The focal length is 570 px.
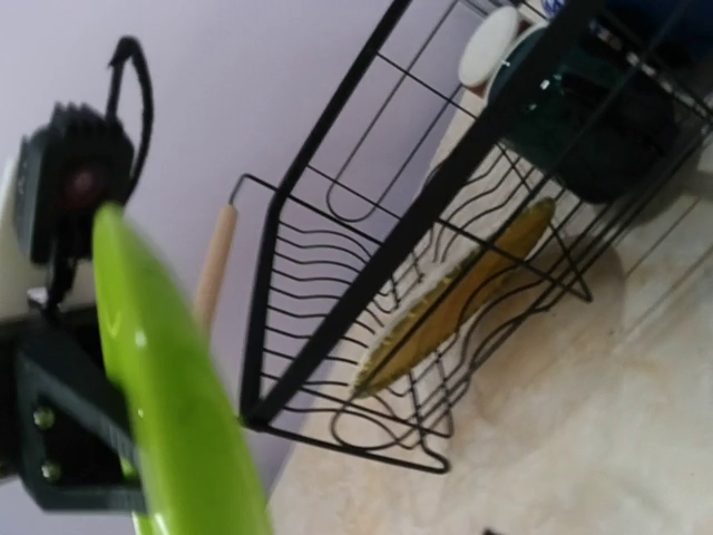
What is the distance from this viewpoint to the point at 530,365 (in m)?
0.37

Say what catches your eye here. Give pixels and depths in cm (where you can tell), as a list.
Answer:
- dark green mug [591, 123]: 26.3 cm
- yellow plate [457, 295]

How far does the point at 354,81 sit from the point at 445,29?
0.844ft

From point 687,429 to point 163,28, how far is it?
623 millimetres

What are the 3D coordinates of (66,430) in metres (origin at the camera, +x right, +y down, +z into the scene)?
(-0.100, 0.057, 0.183)

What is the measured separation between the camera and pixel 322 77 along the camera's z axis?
660mm

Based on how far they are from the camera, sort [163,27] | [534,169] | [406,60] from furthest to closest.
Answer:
[406,60] > [163,27] > [534,169]

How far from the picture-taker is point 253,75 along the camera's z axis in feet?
2.09

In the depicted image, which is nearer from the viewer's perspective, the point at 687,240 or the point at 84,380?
the point at 84,380

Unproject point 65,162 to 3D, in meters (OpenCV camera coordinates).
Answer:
(-0.094, -0.035, 0.173)

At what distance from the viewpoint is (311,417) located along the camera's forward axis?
663 millimetres

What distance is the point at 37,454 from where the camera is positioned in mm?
179

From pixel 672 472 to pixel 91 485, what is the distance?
25.2cm

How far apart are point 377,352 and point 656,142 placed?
201 mm

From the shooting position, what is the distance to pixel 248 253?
66.6 centimetres

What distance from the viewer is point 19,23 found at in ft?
1.80

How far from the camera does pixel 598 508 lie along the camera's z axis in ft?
0.88

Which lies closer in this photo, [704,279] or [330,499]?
[704,279]
